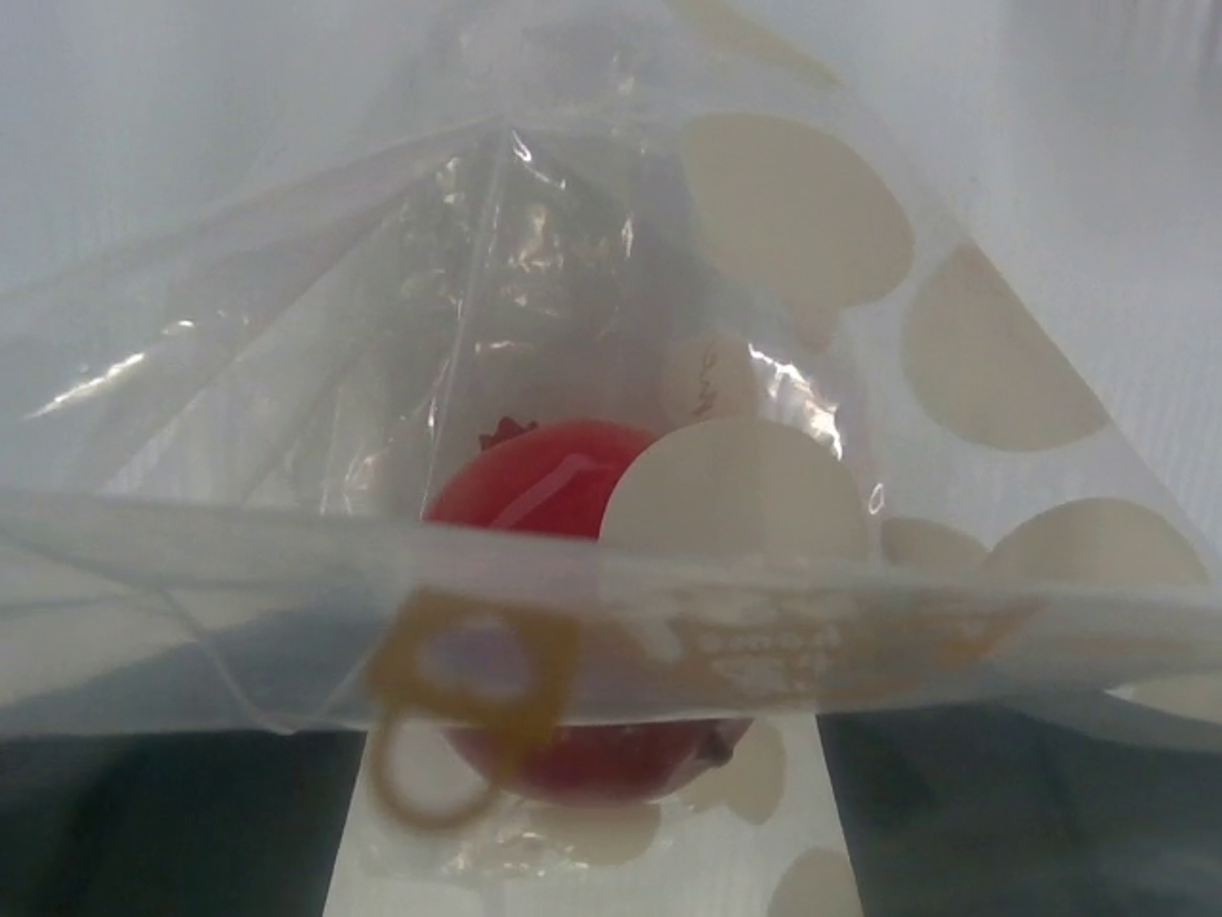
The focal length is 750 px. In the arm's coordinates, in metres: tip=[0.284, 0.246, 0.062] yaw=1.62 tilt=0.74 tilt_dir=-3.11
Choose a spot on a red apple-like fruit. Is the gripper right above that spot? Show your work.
Red apple-like fruit: at (541, 478)
Where the gripper would land: (590, 520)
Gap right in the image ≈ -0.009 m
Gap up in the image ≈ 0.019 m
Image right, in the arm's axes = (cos(yaw), sin(yaw)) = (cos(1.62), sin(1.62)) = (-0.049, 0.999)
Image up, in the arm's axes = (-sin(yaw), cos(yaw)) = (-0.999, -0.049)
Move = gap right × image right + gap up × image up = -0.009 × (-0.049, 0.999) + 0.019 × (-0.999, -0.049) = (-0.019, -0.010) m
Goal = tip + move = (0.284, 0.246) + (-0.019, -0.010) = (0.265, 0.236) m
Length of the move = √((-0.019)² + (-0.010)²) = 0.021 m
Lined up (within 0.02 m)? 0.021 ≥ 0.02, so no
